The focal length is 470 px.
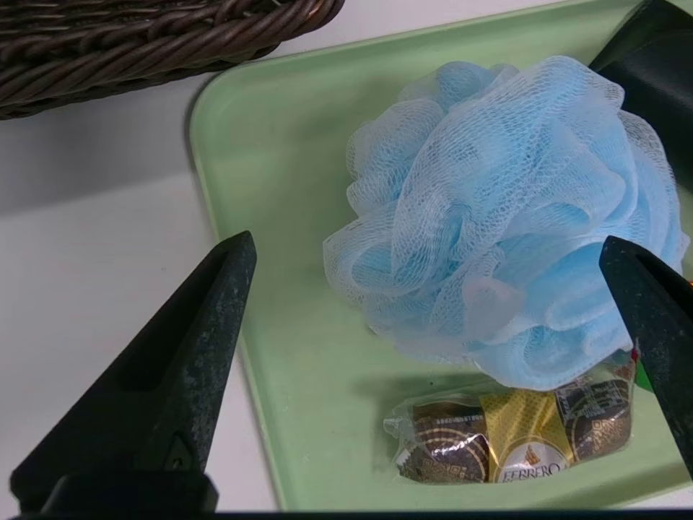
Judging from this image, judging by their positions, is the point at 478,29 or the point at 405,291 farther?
the point at 478,29

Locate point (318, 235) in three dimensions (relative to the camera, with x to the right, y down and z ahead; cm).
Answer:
(-1.4, -1.3, 24.9)

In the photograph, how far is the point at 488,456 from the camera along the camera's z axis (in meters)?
0.21

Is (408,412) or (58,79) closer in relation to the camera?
(58,79)

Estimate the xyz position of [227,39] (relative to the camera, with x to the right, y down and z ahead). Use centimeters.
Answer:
(-3.8, -7.1, 15.3)

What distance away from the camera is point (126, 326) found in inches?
9.94

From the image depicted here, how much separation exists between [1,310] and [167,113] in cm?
13.1

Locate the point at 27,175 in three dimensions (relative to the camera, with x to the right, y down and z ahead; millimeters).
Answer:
(-163, -43, 255)

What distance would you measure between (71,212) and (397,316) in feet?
0.62

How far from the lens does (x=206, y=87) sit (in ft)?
0.83

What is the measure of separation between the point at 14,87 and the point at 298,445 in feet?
0.64

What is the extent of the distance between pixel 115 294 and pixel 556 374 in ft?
0.71

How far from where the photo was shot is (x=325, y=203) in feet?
0.82

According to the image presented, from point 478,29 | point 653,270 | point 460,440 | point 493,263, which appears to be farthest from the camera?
point 478,29

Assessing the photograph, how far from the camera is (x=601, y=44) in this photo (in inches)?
9.74

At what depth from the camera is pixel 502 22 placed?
24.4 centimetres

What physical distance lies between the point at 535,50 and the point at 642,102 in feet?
0.21

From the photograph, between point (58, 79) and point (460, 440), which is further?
point (460, 440)

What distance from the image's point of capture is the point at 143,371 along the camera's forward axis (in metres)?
0.08

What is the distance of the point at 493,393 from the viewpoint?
0.23 meters

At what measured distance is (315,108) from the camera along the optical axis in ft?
0.82

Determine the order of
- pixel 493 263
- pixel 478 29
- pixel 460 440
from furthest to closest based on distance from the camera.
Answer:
1. pixel 478 29
2. pixel 460 440
3. pixel 493 263

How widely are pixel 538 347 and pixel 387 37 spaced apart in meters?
0.18
